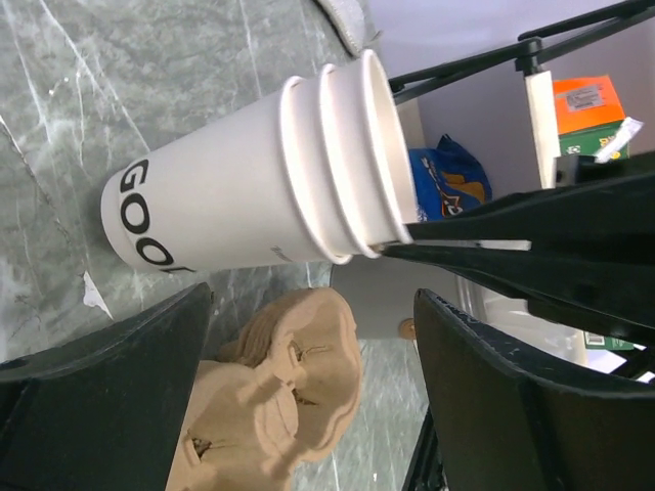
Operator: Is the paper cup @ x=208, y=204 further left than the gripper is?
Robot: yes
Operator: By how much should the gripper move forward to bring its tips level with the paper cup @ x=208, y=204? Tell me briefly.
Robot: 40 millimeters from the fingertips.
